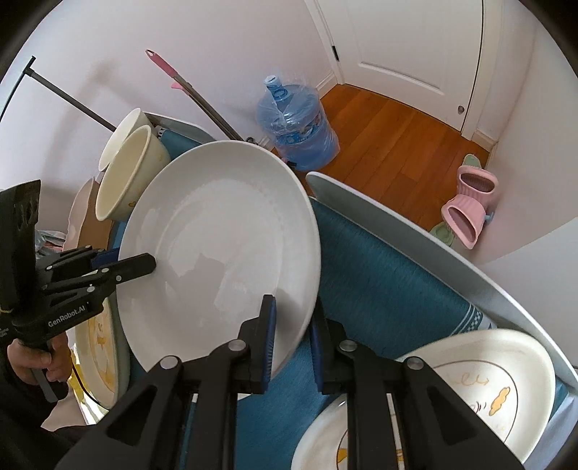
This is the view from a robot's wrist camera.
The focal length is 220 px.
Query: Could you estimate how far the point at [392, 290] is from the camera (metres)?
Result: Close to 0.105 metres.
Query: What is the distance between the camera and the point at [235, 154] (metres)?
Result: 0.134 metres or so.
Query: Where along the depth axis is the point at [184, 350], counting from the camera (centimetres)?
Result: I'd estimate 13.2 centimetres.
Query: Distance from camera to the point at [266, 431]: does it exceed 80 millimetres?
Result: yep
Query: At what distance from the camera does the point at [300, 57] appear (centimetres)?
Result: It's 72.9 centimetres away.
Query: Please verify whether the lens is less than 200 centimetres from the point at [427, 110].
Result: yep
